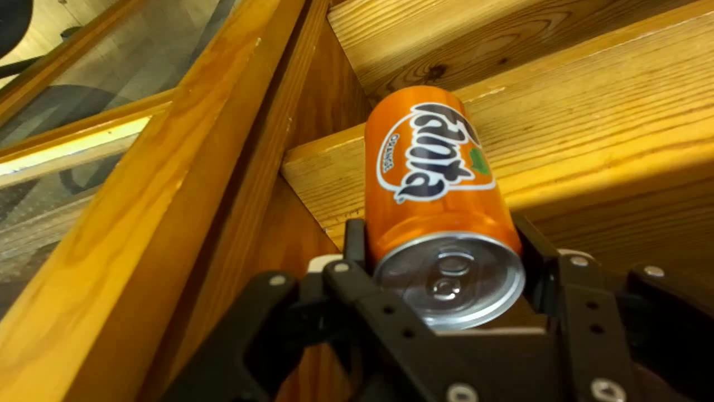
What's the depth to the orange can seen at (433, 161)?

0.158 m

Compute the depth of the point at (671, 245) in camera coordinates.

0.339 m

Who's farther from the camera here, the point at (675, 113) or the point at (111, 317)?

the point at (675, 113)

Camera-to-point at (544, 80) range?

0.255 m

For the log: distance between the orange can seen at (433, 161) and the point at (460, 239)?

0.037 m

Find which of the point at (460, 239) and the point at (508, 82) lies farther from the camera.

the point at (508, 82)

does the point at (366, 385) sit further than 0.05 m away from the lens
Return a boolean.

true

